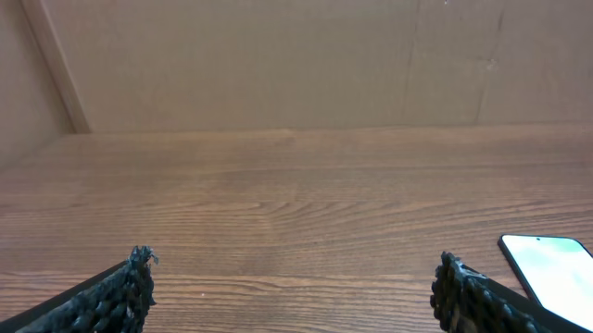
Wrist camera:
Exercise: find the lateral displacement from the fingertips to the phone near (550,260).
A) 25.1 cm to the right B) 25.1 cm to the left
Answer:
A)
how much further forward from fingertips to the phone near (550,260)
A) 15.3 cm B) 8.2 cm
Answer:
A)
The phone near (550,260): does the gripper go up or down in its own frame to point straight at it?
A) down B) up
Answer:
A)
